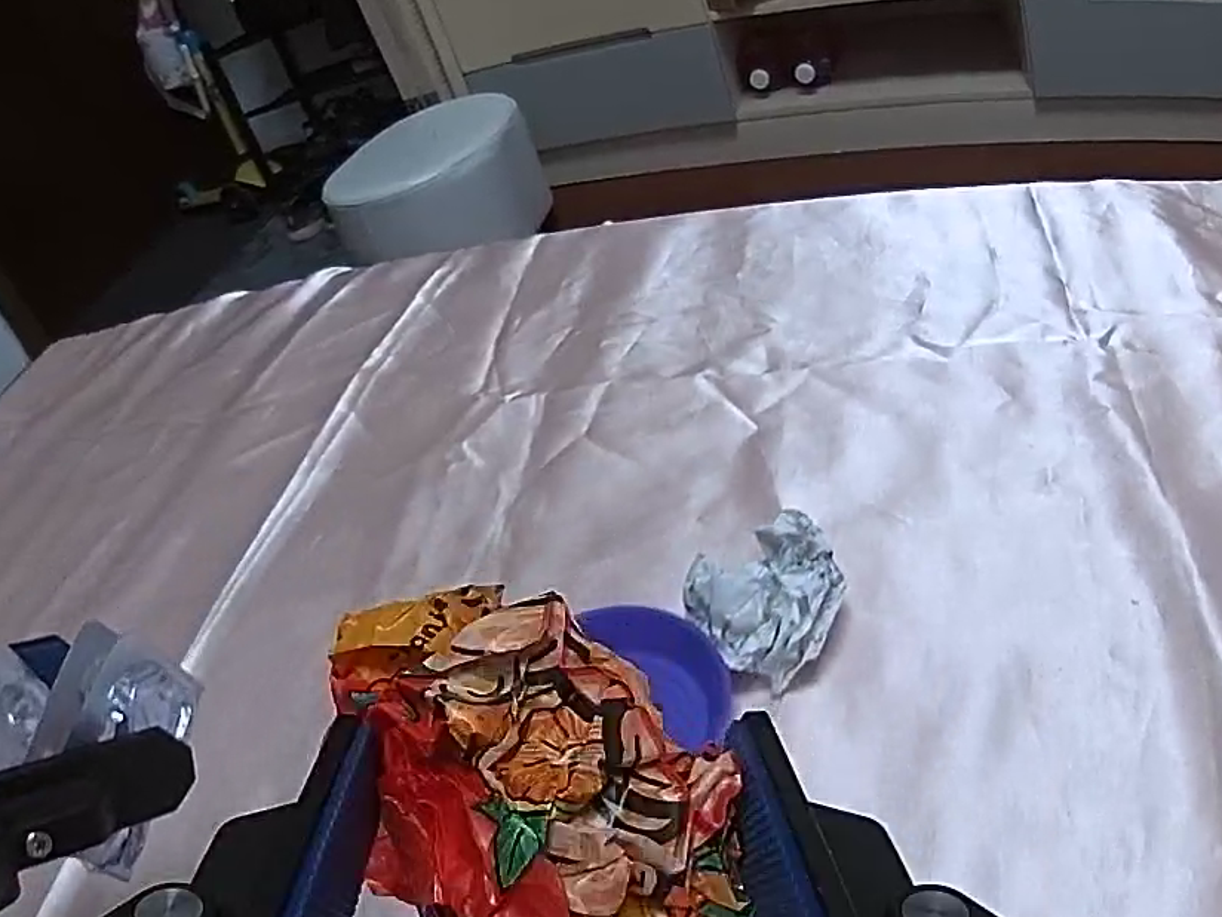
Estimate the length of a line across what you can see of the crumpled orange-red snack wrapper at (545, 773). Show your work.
Real span ≈ 4.6 cm
Endpoints: (419, 915), (640, 667)
Span in the image = √((640 - 419)² + (915 - 667)²) = 332 px
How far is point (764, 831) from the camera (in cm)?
9.5
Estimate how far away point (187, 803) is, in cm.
30.7
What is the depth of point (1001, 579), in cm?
26.5
